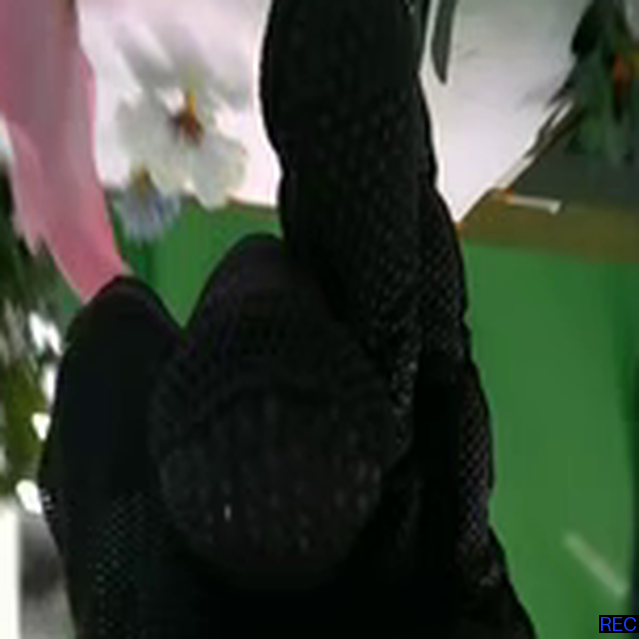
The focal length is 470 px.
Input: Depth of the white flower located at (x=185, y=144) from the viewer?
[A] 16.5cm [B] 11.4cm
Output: [A] 16.5cm
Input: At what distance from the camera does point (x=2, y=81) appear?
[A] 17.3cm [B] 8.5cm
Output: [B] 8.5cm
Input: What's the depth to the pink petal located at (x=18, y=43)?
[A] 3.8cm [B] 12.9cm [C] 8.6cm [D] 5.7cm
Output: [C] 8.6cm
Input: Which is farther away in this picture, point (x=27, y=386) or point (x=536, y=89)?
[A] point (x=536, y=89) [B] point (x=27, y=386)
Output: [B] point (x=27, y=386)
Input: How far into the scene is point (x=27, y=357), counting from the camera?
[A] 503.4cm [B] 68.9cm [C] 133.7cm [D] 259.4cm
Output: [D] 259.4cm
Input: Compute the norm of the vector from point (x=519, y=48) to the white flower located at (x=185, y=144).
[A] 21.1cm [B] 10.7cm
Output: [B] 10.7cm
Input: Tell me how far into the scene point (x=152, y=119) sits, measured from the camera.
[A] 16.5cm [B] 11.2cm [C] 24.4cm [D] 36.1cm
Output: [A] 16.5cm
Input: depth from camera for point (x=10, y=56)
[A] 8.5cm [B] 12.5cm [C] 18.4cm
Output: [A] 8.5cm
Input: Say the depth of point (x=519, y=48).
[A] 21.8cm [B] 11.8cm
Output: [B] 11.8cm
